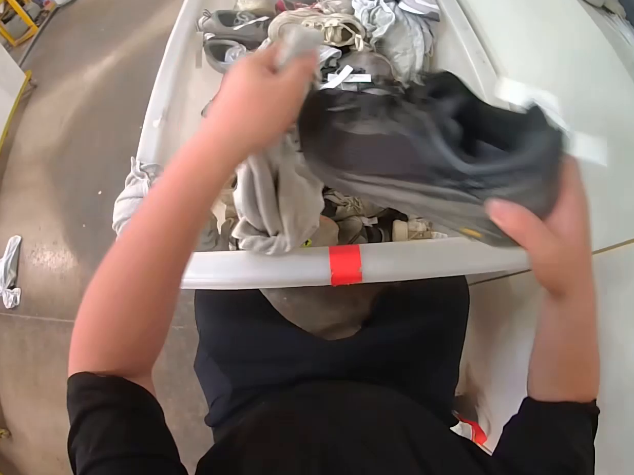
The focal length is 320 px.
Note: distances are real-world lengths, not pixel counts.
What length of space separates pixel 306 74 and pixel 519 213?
213 mm

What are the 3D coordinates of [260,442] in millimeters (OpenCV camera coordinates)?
(-110, 397, 510)

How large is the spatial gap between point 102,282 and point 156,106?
0.505 m

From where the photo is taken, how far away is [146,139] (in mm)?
559

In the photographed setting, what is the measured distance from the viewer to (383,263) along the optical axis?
476 mm

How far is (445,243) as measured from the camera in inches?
18.82

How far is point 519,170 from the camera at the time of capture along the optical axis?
0.599 feet

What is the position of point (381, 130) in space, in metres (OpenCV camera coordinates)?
(0.053, -0.090, 0.249)

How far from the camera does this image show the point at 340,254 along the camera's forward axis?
0.486 meters

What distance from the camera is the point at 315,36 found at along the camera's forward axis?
0.257 m

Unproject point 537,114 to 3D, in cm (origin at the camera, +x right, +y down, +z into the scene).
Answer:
(15.8, -9.1, 17.3)

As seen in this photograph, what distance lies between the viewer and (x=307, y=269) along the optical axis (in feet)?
1.596

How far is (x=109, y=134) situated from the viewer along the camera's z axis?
1412 millimetres

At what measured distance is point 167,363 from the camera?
1.203 meters
